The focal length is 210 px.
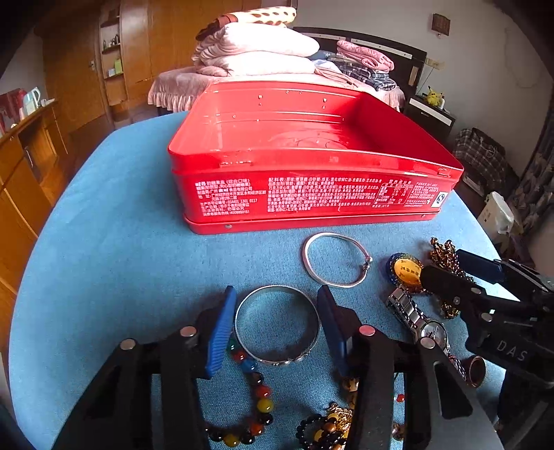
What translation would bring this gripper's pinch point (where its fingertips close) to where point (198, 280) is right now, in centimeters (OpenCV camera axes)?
(-5.1, -0.6, 0.0)

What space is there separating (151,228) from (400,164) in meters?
0.197

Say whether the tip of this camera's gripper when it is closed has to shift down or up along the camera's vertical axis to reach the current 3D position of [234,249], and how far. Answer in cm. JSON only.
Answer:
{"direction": "up", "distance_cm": 2.5}

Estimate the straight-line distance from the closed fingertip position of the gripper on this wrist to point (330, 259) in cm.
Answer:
4.6

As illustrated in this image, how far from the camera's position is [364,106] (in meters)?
0.280

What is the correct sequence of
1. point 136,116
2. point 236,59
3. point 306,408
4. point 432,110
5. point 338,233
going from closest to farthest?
point 306,408 < point 338,233 < point 236,59 < point 432,110 < point 136,116

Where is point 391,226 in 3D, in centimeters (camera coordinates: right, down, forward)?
(10.4, -0.9, 17.4)

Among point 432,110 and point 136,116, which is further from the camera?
point 136,116

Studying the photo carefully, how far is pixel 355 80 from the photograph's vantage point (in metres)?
1.208

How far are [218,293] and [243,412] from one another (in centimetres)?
7.5

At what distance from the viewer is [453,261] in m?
0.135

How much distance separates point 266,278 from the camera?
0.136m

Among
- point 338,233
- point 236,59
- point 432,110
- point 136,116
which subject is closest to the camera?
point 338,233

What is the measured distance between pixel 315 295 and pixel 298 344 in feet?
0.111

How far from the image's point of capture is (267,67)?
2.866ft

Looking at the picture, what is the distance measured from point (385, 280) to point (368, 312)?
3.0 cm

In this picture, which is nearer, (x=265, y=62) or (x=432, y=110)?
(x=265, y=62)

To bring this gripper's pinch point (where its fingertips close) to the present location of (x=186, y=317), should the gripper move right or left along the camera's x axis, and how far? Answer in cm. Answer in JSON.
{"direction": "left", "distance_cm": 5.5}

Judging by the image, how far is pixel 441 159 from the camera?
165mm

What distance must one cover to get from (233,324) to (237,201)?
3.01 inches

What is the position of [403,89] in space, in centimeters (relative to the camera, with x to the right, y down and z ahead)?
(139.0, -161.0, 160.5)

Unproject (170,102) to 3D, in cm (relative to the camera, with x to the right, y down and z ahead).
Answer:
(-82.6, -103.0, 125.4)

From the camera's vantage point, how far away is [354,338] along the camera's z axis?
0.252ft

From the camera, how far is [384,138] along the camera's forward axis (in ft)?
0.844

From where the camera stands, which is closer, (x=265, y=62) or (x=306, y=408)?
(x=306, y=408)

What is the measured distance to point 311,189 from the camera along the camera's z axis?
13.4 centimetres

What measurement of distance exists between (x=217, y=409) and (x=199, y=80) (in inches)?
53.11
